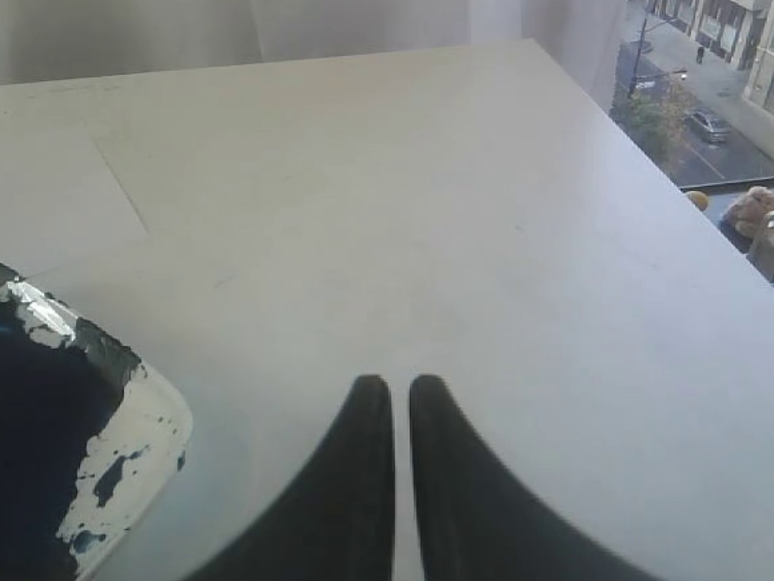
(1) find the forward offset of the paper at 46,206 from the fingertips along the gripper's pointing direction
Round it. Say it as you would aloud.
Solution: Thirty-six centimetres.
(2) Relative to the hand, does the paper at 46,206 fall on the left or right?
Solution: Left.
